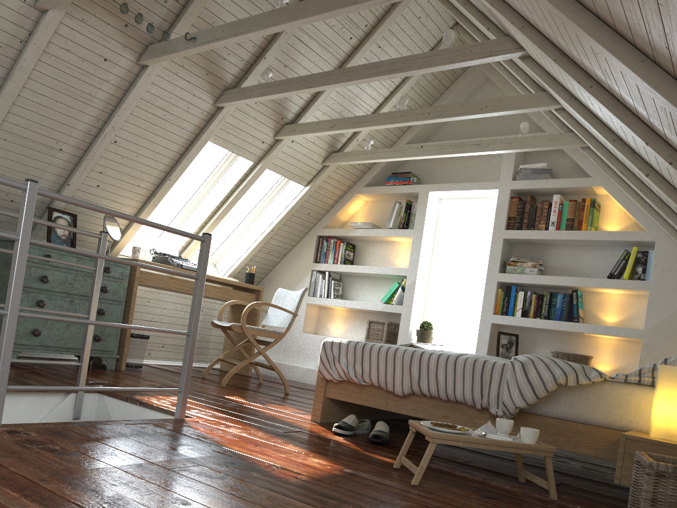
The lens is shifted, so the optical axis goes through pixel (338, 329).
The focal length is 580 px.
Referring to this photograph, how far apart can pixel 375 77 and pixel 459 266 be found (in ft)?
7.28

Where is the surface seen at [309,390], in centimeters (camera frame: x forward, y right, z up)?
(471, -23, -49)

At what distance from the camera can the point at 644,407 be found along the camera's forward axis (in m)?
2.17

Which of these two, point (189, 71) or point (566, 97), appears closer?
point (566, 97)

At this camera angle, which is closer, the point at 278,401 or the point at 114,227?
the point at 278,401

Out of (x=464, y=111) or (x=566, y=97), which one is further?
(x=464, y=111)

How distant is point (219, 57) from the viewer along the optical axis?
3.63 meters

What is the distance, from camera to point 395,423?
3437 millimetres

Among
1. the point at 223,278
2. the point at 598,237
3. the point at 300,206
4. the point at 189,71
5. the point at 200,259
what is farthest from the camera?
the point at 300,206

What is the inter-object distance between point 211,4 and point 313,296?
8.83ft

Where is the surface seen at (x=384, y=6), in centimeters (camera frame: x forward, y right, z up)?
(389, 31, 216)

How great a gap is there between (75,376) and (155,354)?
1.58 m

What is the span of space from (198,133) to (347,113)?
1201mm

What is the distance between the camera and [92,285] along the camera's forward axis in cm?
302

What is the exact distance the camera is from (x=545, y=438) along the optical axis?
2.37 m

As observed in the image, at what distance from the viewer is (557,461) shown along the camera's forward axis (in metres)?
2.92

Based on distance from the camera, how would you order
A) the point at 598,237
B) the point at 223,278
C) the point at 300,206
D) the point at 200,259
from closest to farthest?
the point at 200,259 < the point at 598,237 < the point at 223,278 < the point at 300,206

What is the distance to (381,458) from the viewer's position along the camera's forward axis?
2.33 meters

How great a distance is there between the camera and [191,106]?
12.6ft

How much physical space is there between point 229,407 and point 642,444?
197cm

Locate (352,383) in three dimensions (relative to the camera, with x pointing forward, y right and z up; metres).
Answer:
(2.95, 0.07, -0.28)

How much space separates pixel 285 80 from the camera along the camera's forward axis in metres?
3.53

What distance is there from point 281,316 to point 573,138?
7.70 ft
